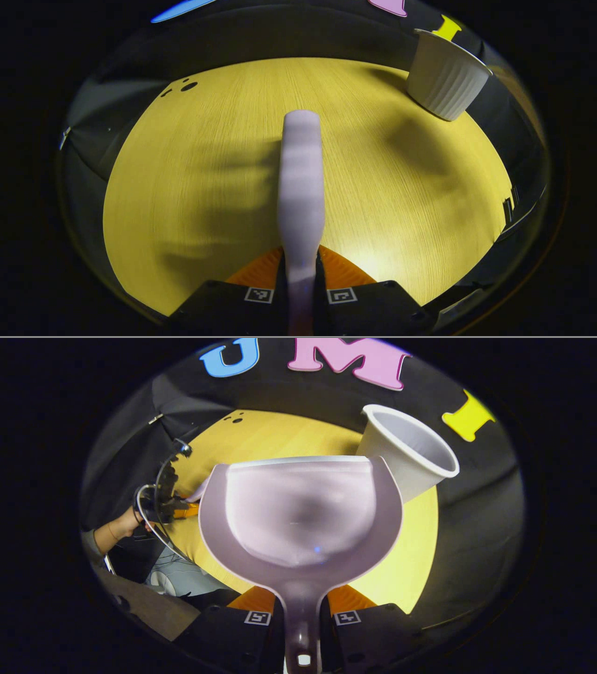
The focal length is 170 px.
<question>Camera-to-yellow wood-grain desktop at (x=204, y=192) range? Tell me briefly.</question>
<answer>I'd say 0.17 m.</answer>
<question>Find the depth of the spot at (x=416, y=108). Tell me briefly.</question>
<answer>0.28 m from the camera.</answer>
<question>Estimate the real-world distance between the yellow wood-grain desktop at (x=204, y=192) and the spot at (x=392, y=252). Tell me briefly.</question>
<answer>Around 0.22 m.</answer>
